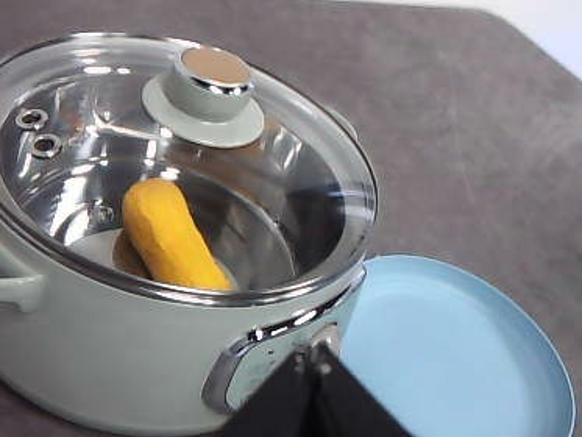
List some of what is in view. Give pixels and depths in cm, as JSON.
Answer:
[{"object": "yellow-orange corn", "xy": [172, 236], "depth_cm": 44.2}]

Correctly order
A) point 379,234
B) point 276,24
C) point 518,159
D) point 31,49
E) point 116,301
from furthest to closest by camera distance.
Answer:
point 276,24
point 518,159
point 379,234
point 31,49
point 116,301

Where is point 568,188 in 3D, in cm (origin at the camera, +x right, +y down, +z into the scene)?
(32.4, -3.6, 82.1)

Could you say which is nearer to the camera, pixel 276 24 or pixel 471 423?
pixel 471 423

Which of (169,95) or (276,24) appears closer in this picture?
(169,95)

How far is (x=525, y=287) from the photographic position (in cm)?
65.0

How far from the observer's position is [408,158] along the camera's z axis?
763 millimetres

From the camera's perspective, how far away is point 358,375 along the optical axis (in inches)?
19.56

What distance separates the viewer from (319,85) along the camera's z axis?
82.4cm

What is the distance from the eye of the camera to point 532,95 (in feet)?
3.26

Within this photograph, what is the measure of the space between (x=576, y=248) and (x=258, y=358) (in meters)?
0.48

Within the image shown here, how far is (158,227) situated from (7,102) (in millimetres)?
111

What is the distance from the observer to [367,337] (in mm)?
529

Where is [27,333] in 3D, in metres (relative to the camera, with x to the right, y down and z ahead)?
(-0.132, 0.058, 0.359)

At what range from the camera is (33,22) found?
73.3cm

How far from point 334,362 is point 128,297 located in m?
0.22

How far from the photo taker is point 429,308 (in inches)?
22.63

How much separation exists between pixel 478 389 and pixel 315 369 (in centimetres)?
43.7
